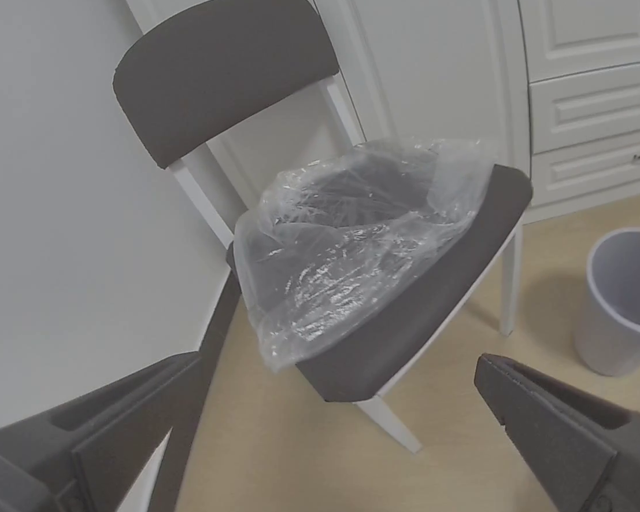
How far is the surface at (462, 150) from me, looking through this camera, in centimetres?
37 centimetres.
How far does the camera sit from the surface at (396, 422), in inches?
16 inches.
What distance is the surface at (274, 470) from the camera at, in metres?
0.63 metres.
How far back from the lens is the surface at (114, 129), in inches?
27 inches.
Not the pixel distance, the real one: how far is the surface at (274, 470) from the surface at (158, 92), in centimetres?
79 centimetres.
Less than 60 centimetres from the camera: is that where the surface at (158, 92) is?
Yes.
